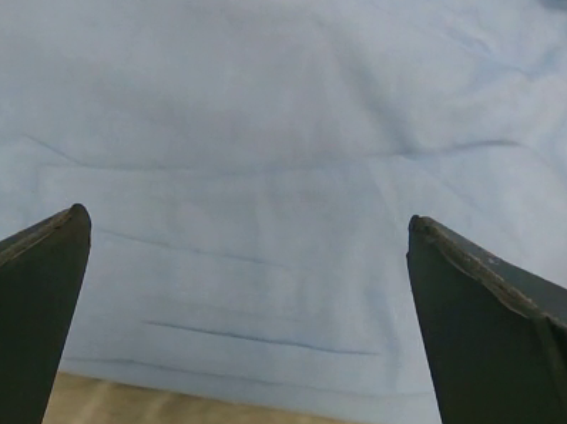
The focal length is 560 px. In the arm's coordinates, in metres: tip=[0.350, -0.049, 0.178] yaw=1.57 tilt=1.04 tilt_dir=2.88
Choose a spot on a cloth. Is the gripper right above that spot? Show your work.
Cloth: pixel (228, 40)
Where the gripper would land: (139, 220)
Gap right in the picture ≈ 0.048 m
Gap up in the picture ≈ 0.105 m
Picture right, in the arm's axes = (cos(yaw), sin(yaw)) = (cos(1.57), sin(1.57)) = (0.001, 1.000)
Picture up, in the arm's axes = (-sin(yaw), cos(yaw)) = (-1.000, 0.001)
Move = gap right × picture right + gap up × picture up = 0.048 × (0.001, 1.000) + 0.105 × (-1.000, 0.001) = (-0.105, 0.048) m
Target = tip + move = (0.350, -0.049) + (-0.105, 0.048) = (0.245, -0.001) m
Length of the move = √((-0.105)² + 0.048²) = 0.115 m
Lined up (within 0.02 m)? 0.115 ≥ 0.02, so no
